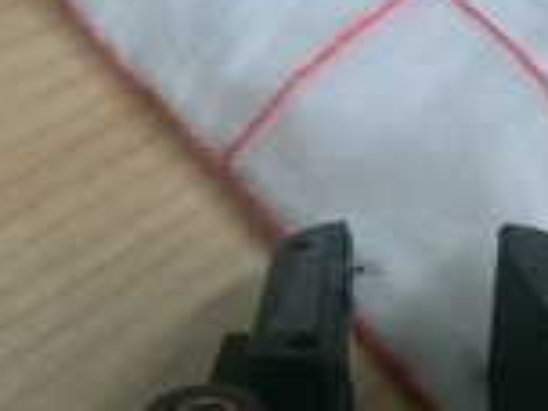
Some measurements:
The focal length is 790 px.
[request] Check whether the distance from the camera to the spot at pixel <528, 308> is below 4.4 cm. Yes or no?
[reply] no
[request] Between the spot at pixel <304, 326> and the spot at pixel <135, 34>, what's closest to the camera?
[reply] spot at pixel <304, 326>
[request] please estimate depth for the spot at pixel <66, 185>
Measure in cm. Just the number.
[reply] 12.3
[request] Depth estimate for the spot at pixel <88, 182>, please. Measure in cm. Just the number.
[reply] 12.4
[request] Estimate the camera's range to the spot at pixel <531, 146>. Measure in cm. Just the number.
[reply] 12.9
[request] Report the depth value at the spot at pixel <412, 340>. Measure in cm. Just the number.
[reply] 11.2
